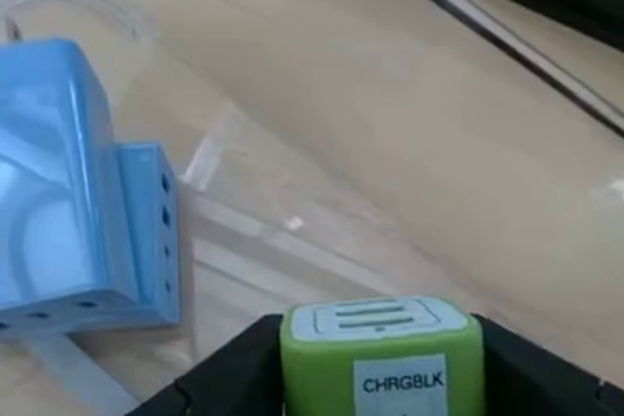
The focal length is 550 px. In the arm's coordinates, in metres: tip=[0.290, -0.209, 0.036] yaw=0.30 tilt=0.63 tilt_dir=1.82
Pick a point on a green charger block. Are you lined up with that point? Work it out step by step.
Green charger block: pixel (383, 358)
Where the gripper would land if lowered vertically: (379, 337)
Error right in the image ≈ -0.003 m
Error up in the image ≈ -0.005 m
Image right, in the arm's axes = (cos(yaw), sin(yaw)) = (cos(0.30), sin(0.30)) = (0.955, 0.296)
Image up, in the arm's axes = (-sin(yaw), cos(yaw)) = (-0.296, 0.955)
Move = error right × image right + error up × image up = -0.003 × (0.955, 0.296) + (-0.005) × (-0.296, 0.955) = (-0.001, -0.006) m
New position = tip + move = (0.290, -0.209) + (-0.001, -0.006) = (0.289, -0.215) m
Length of the move = √((-0.001)² + (-0.006)²) = 0.006 m
Lined up (within 0.02 m)? 0.006 < 0.02, so yes
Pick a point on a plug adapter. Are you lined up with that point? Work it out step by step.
Plug adapter: pixel (14, 212)
Where the gripper would land if lowered vertically: (379, 337)
Error right in the image ≈ -0.074 m
Error up in the image ≈ 0.024 m
Image right, in the arm's axes = (cos(yaw), sin(yaw)) = (cos(0.30), sin(0.30)) = (0.955, 0.296)
Image up, in the arm's axes = (-sin(yaw), cos(yaw)) = (-0.296, 0.955)
Move = error right × image right + error up × image up = -0.074 × (0.955, 0.296) + 0.024 × (-0.296, 0.955) = (-0.078, 0.001) m
New position = tip + move = (0.290, -0.209) + (-0.078, 0.001) = (0.212, -0.208) m
Length of the move = √((-0.078)² + 0.001²) = 0.078 m
Lined up (within 0.02 m)? 0.078 ≥ 0.02, so no
